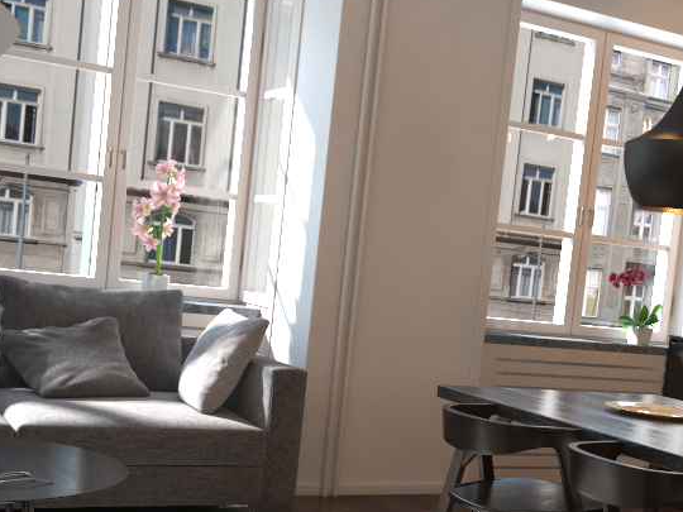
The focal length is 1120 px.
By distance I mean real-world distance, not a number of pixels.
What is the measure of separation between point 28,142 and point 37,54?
2104 inches

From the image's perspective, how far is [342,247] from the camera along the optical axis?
519cm

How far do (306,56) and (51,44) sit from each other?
178 feet

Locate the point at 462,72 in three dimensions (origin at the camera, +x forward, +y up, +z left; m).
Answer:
(5.42, 0.87, -0.58)

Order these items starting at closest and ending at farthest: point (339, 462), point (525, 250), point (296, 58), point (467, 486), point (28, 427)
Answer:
1. point (467, 486)
2. point (28, 427)
3. point (339, 462)
4. point (296, 58)
5. point (525, 250)

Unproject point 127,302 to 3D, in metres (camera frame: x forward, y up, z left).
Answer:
(5.12, -0.21, 0.96)

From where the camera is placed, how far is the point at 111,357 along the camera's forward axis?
481 cm

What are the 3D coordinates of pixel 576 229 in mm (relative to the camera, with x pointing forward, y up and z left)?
(6029, 146, -1275)

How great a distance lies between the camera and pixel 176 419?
4388 millimetres

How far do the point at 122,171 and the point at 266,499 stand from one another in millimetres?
2021

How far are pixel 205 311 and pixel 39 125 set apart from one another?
53.7 metres

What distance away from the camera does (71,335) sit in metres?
4.82

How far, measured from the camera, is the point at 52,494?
274cm

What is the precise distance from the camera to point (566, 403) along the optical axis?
13.0ft

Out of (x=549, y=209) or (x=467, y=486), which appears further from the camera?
(x=549, y=209)

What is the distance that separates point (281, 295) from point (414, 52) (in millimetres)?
1313

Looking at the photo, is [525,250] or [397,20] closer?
[397,20]

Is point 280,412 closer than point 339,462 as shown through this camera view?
Yes

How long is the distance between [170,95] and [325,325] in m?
51.5

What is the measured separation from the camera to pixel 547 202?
175 ft

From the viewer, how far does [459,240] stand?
5.45 m

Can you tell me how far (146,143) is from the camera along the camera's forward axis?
55225 millimetres

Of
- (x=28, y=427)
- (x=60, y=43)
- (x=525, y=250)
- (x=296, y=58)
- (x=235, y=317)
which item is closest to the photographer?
(x=28, y=427)
